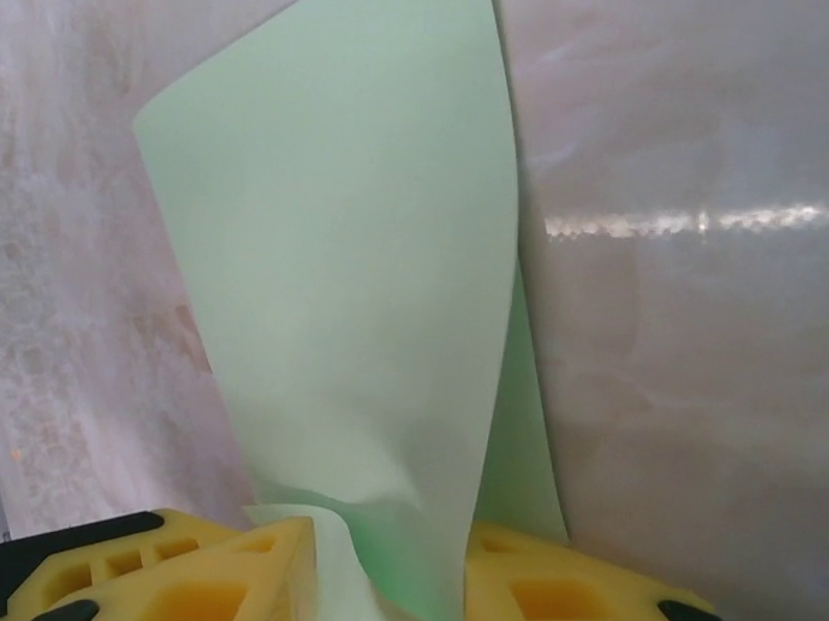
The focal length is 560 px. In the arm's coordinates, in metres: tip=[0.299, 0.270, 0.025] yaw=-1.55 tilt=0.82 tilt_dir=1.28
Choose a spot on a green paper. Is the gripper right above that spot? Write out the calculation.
Green paper: at (519, 498)
Going straight down, the gripper lands at: (436, 511)
Error right in the picture ≈ 0.017 m
Error up in the picture ≈ 0.010 m
Picture right, in the arm's axes = (cos(yaw), sin(yaw)) = (cos(-1.55), sin(-1.55)) = (0.021, -1.000)
Picture up, in the arm's axes = (-sin(yaw), cos(yaw)) = (1.000, 0.021)
Move = error right * picture right + error up * picture up = 0.017 * (0.021, -1.000) + 0.010 * (1.000, 0.021) = (0.010, -0.017) m
Target = tip + move = (0.299, 0.270) + (0.010, -0.017) = (0.309, 0.253) m
Length of the move = sqrt(0.010^2 + (-0.017)^2) = 0.01972 m
Lined up (within 0.02 m)? 0.01972 < 0.02, so yes
